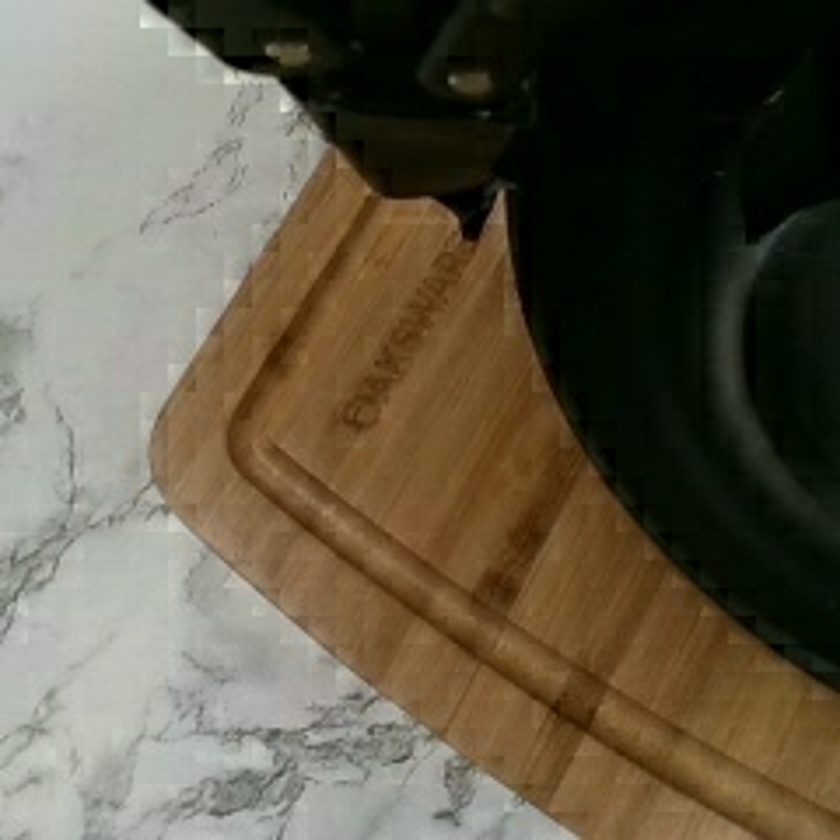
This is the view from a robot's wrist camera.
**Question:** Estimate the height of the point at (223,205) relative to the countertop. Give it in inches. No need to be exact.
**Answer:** 0 inches

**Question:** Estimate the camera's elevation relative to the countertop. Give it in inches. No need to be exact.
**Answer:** 9 inches

